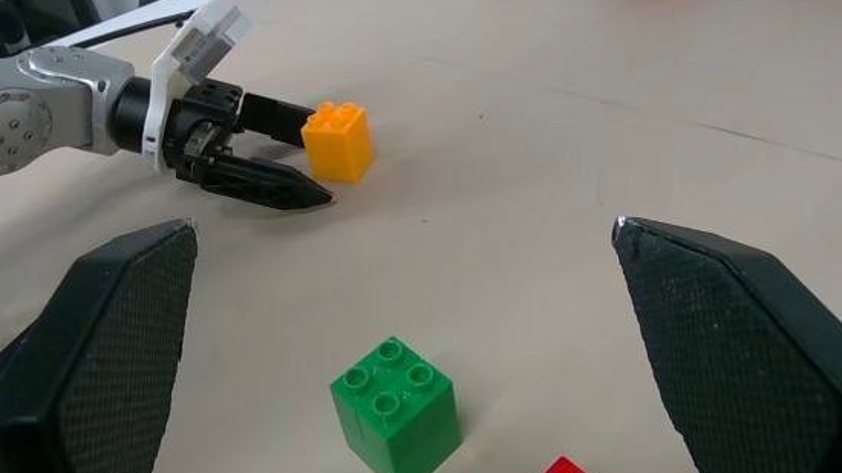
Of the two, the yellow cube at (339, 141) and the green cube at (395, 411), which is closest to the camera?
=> the green cube
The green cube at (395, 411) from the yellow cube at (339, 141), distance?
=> 19.1 cm
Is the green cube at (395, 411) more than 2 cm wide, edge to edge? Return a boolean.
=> true
